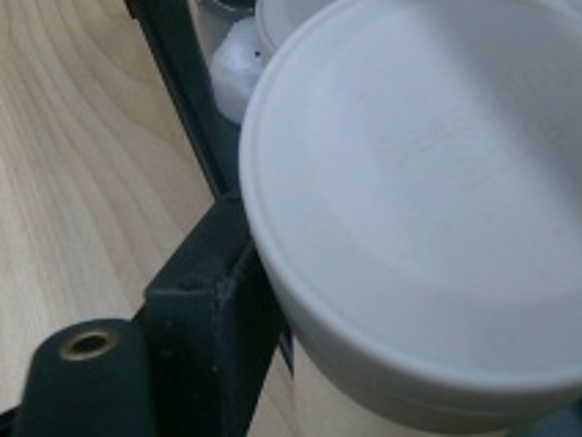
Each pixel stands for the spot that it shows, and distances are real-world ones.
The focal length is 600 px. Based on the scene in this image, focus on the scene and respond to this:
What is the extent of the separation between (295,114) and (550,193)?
32 millimetres

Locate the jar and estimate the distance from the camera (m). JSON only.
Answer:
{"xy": [484, 191], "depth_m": 0.065}

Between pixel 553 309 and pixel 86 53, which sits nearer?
pixel 553 309

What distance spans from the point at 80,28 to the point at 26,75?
4.3 centimetres

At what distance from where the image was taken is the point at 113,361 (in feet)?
0.23

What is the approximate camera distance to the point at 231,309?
3.00 inches

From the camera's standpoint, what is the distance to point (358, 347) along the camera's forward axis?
0.197 feet

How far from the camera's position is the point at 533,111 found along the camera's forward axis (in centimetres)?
6.9

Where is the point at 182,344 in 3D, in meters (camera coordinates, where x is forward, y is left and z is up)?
(0.075, 0.012, -0.015)

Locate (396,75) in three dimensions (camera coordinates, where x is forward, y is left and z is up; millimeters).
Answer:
(73, -13, 18)

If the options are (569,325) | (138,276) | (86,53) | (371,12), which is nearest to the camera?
(569,325)

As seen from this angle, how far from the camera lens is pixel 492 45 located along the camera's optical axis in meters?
0.07

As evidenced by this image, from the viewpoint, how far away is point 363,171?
0.07 metres

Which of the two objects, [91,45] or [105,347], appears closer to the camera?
[105,347]

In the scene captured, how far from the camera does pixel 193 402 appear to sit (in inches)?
3.05

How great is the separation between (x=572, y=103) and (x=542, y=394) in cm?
3.5

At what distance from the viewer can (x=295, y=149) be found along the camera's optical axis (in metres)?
0.07
